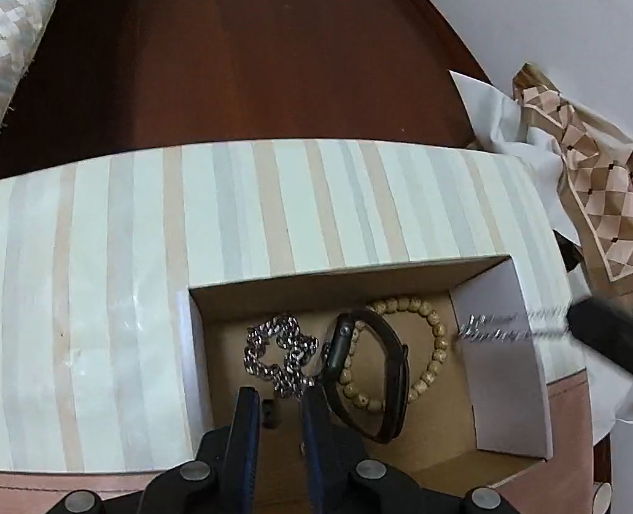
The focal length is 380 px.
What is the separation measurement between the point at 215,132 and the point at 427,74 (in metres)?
0.695

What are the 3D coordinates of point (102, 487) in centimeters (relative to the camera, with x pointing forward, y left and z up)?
(16.5, 12.5, -13.5)

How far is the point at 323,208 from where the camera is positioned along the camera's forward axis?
0.261 m

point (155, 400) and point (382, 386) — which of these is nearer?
point (155, 400)

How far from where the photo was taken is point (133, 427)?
184 mm

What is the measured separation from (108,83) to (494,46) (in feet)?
3.606

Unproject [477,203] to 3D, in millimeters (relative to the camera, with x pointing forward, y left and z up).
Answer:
(299, -137, 48)

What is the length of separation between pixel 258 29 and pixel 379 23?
1.411 ft

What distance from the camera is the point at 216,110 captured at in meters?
0.834

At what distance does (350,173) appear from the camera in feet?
0.909

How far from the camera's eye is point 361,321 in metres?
0.216

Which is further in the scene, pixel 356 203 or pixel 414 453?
pixel 356 203

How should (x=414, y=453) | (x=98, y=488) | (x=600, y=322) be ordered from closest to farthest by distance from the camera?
1. (x=600, y=322)
2. (x=98, y=488)
3. (x=414, y=453)

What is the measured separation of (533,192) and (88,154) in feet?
2.764

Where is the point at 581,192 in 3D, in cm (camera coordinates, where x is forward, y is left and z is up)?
(66.8, -58.1, 15.6)

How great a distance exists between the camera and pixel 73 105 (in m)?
0.759

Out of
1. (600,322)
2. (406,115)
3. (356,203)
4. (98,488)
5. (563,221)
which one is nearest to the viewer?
(600,322)

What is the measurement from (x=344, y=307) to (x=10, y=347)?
0.223m

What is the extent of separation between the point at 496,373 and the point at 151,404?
0.213m

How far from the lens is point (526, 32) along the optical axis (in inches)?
31.05

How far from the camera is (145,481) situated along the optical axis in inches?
6.85

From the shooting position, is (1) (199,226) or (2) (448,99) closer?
(1) (199,226)

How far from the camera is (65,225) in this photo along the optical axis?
0.709 ft
